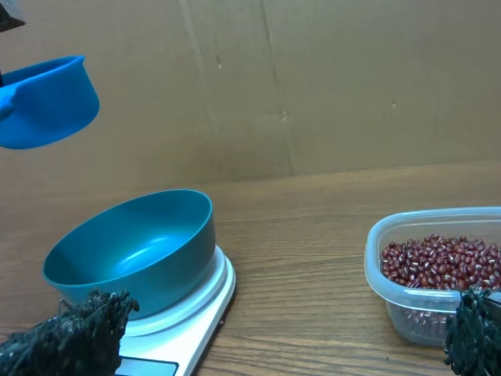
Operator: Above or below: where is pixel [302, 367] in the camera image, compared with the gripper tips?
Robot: below
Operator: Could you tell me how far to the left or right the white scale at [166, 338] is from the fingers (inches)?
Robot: left 5 inches
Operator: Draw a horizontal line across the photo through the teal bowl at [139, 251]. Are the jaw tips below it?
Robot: yes
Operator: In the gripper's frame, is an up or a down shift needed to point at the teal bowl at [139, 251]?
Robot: down
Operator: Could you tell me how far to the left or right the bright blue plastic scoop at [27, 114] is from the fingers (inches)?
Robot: left 7 inches
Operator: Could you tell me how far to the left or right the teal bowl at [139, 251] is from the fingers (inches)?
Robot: left 7 inches
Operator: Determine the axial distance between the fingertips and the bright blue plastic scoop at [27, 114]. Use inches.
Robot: about 6 inches
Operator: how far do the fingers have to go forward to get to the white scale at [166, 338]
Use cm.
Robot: about 15 centimetres
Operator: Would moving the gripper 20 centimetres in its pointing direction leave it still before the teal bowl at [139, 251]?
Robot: yes
